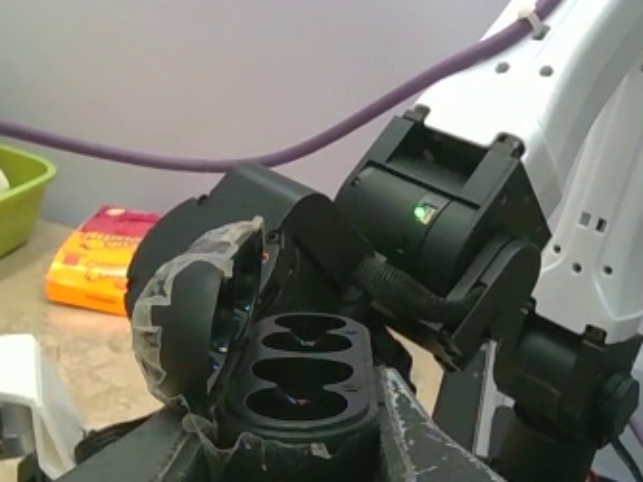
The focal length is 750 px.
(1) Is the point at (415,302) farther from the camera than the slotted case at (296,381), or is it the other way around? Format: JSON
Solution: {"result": "point at (415,302)"}
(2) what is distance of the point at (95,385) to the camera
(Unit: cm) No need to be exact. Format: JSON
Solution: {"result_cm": 58}
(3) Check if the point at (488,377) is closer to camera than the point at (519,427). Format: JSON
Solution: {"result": false}
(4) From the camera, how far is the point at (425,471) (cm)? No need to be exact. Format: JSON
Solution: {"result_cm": 9}
